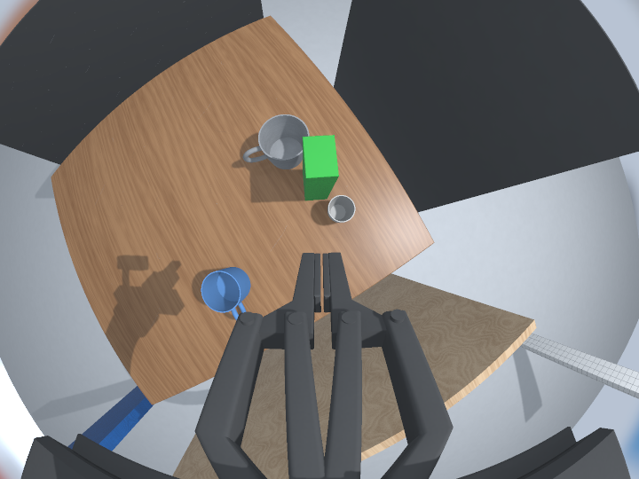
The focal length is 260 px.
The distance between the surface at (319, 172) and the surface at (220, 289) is 0.332 m.
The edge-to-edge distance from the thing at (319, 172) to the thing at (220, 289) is 0.194 m.
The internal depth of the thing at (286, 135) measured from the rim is 0.087 m.
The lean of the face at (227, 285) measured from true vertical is 90°.
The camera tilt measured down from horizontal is 86°.
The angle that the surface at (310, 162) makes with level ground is 1°.
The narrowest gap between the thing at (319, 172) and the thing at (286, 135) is 0.009 m.
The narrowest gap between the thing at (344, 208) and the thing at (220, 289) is 0.204 m.
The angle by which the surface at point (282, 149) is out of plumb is 90°.
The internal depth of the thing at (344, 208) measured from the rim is 0.055 m.
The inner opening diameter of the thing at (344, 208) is 0.048 m.
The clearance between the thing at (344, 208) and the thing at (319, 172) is 0.010 m.
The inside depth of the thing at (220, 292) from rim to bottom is 0.084 m.
